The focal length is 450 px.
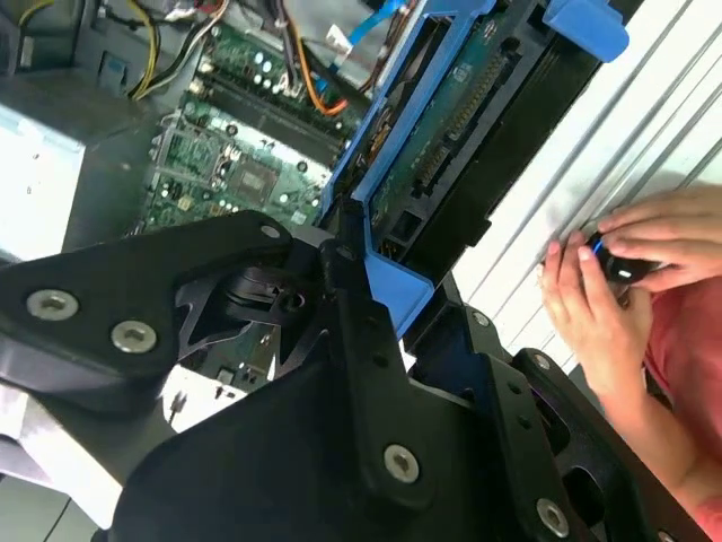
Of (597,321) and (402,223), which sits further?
(597,321)

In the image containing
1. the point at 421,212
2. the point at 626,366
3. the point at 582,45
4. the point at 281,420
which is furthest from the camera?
the point at 626,366

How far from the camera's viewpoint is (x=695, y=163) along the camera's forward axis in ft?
1.464

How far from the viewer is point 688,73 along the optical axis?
0.408 m

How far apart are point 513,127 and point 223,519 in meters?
0.102

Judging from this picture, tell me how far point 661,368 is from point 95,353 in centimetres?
82.3

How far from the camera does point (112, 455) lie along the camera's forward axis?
61mm

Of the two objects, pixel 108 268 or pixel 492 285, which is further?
pixel 492 285

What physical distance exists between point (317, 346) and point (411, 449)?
34 millimetres

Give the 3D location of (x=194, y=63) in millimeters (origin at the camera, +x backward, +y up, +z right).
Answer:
(-406, 187, -150)

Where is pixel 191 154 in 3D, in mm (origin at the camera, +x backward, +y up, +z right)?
(-439, 113, -165)

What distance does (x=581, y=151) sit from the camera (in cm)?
44.5

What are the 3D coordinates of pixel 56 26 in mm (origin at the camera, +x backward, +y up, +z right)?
(-371, 204, -253)

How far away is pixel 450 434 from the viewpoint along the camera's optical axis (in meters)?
0.081

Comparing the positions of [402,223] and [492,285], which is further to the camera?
[492,285]

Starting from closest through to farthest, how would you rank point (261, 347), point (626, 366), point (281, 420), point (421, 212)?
point (281, 420) < point (421, 212) < point (261, 347) < point (626, 366)

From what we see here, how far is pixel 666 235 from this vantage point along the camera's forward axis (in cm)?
40.9

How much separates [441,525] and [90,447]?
0.050 meters

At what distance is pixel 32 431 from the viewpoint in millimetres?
64

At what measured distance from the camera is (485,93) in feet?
0.364

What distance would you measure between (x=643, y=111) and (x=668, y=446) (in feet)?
1.389

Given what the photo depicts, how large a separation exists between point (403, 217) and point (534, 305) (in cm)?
45.3

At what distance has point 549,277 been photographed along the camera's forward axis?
486 mm
